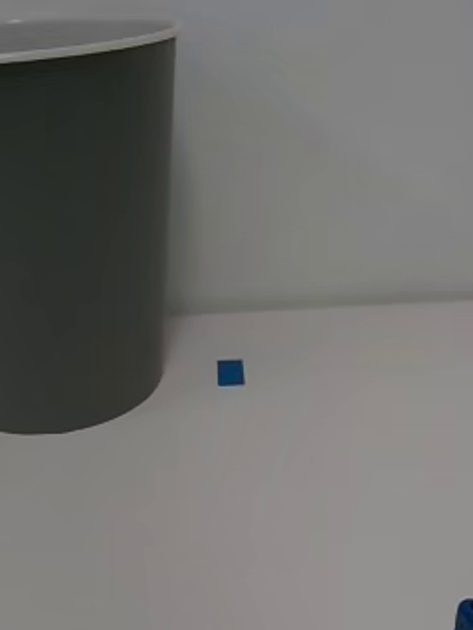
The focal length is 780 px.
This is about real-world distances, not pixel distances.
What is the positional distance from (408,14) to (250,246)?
0.198m

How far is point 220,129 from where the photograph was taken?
0.605 meters

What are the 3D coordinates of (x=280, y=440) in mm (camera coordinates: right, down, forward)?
(27, 79, 487)

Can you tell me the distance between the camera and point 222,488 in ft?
1.448

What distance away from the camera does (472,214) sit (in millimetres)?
654

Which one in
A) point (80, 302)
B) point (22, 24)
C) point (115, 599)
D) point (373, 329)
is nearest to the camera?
point (115, 599)

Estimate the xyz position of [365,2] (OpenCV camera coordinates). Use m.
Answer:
(0.088, -0.214, 0.578)

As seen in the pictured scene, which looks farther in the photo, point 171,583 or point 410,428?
point 410,428

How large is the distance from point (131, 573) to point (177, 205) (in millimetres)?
329

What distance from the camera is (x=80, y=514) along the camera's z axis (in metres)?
0.419

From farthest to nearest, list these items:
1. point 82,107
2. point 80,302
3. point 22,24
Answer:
point 22,24
point 80,302
point 82,107

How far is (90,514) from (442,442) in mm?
219

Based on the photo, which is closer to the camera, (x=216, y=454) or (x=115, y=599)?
(x=115, y=599)

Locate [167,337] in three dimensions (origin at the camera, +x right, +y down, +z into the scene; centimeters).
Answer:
(-5.5, 1.9, 61.8)

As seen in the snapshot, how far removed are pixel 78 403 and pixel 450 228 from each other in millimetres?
342

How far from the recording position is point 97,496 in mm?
435

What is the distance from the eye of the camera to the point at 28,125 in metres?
0.397

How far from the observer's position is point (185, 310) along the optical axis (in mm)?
665

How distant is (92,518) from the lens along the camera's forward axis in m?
0.417

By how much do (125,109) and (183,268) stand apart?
23.6cm

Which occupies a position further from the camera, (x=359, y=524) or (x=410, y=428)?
(x=410, y=428)

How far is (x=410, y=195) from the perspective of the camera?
0.643m

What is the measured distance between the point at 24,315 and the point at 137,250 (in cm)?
7.8
